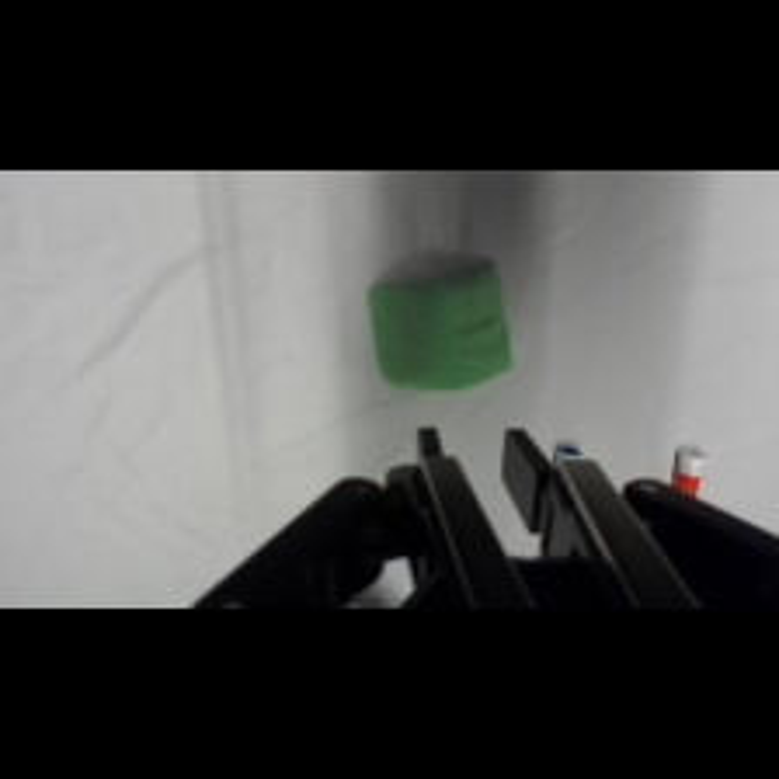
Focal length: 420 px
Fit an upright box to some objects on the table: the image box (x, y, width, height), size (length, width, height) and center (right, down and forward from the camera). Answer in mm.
1. green cloth cube: [369, 264, 142, 129], [98, 83, 31], [39, -42, 315] mm

